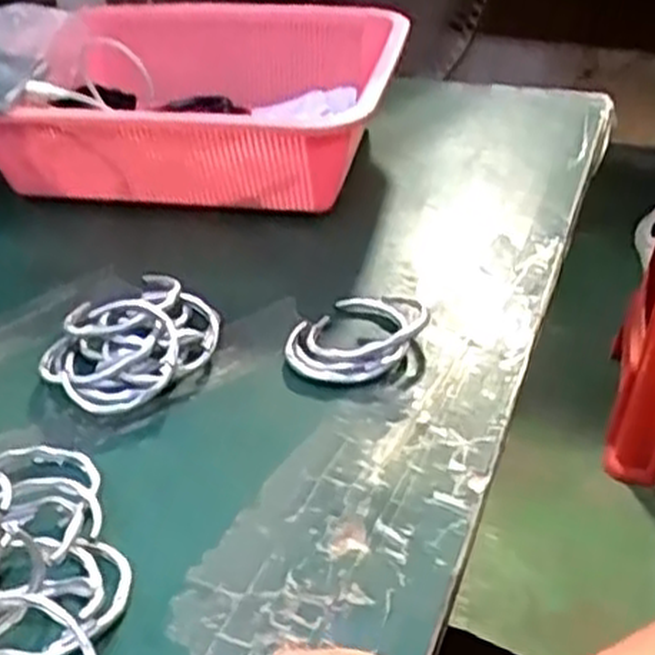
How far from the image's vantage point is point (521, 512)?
1.31 meters

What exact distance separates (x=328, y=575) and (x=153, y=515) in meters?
0.09

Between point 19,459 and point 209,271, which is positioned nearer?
point 19,459

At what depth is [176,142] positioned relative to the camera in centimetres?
56.0

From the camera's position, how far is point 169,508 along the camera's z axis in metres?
0.39

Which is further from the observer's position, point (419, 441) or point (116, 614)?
point (419, 441)

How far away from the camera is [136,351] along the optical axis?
456 millimetres

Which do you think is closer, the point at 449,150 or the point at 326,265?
the point at 326,265

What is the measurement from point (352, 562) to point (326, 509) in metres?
0.03

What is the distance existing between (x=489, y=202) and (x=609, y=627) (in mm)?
751

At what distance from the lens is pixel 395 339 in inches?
18.00

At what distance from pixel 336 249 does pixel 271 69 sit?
21.7 cm

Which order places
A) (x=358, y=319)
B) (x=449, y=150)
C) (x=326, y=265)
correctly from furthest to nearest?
(x=449, y=150), (x=326, y=265), (x=358, y=319)

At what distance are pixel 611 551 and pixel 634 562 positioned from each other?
0.03 meters

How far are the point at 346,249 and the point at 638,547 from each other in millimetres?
882

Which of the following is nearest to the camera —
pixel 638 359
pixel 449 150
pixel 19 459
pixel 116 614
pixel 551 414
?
pixel 116 614

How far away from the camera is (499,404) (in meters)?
0.44

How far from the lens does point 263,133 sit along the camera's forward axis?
533 mm

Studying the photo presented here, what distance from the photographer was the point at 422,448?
0.41 meters

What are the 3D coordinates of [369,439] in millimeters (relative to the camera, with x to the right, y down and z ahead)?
(20, 54, 418)

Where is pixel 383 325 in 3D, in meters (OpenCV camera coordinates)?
(0.032, -0.001, 0.489)

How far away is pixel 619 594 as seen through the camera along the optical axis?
1.19 meters

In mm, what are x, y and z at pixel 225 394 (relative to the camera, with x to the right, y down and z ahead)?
(-54, 35, 454)
